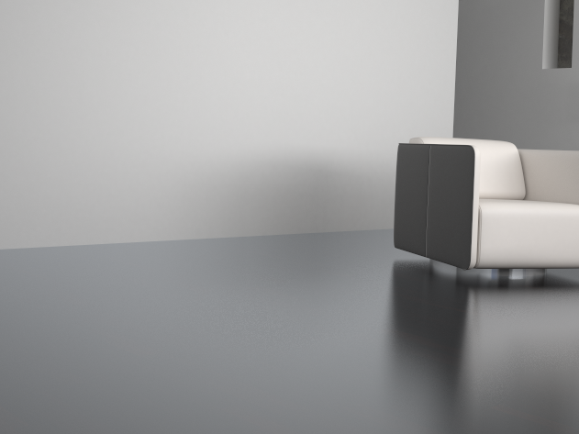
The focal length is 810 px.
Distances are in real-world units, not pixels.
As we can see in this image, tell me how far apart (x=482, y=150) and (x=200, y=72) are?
5.91 feet

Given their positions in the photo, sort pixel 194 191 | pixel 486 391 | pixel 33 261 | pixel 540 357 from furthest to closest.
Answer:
pixel 194 191 → pixel 33 261 → pixel 540 357 → pixel 486 391

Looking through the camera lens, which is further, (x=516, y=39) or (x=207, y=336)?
(x=516, y=39)

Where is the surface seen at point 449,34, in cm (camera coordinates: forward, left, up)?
(669, -135, 154)

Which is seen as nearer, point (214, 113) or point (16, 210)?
point (16, 210)

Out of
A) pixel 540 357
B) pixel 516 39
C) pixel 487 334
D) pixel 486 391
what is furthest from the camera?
pixel 516 39

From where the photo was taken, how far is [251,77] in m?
5.31

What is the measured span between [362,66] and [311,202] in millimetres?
1125

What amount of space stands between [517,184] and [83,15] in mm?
2654

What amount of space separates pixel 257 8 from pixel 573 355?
344cm

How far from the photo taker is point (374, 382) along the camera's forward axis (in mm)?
2195

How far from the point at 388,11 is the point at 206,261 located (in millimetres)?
2910

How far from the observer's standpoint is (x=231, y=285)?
354 cm

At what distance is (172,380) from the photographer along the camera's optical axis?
213 centimetres

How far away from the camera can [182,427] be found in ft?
5.90

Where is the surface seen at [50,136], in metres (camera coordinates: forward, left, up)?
(4.42, 1.30, 0.44)

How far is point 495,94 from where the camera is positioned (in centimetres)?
812

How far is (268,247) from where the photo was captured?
4.91 metres

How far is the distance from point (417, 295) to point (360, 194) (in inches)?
105

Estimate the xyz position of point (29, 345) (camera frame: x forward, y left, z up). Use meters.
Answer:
(2.41, 0.75, -0.37)

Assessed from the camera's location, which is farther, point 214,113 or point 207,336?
point 214,113

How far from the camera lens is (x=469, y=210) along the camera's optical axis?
12.9 ft

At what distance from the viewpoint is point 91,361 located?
89.3 inches
